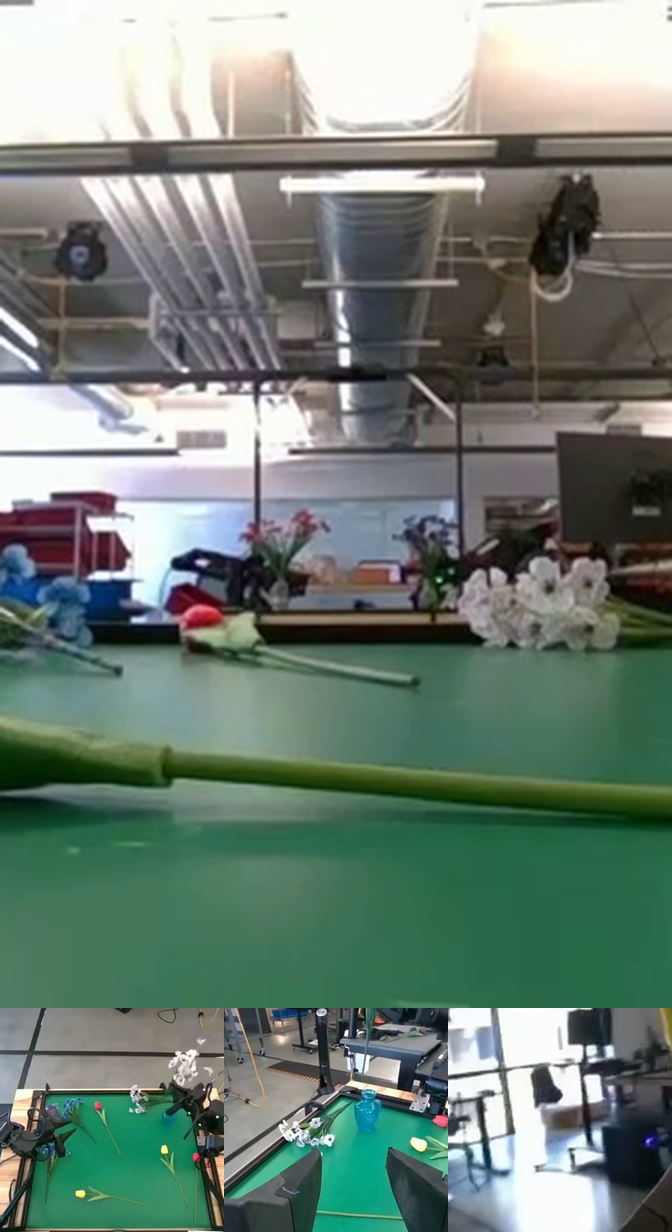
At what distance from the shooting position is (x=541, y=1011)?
4.64m

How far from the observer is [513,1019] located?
181.78 inches

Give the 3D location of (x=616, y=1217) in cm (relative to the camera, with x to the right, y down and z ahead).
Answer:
(32.6, 55.6, 281.8)

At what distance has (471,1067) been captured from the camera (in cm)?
455.0

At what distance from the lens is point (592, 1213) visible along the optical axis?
2.91 m

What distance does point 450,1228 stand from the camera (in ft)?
9.85

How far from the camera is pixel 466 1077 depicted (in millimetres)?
4558

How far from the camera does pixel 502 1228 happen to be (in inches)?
113.96

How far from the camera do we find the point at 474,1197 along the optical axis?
134.18 inches

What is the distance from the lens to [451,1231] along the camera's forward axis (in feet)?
9.70
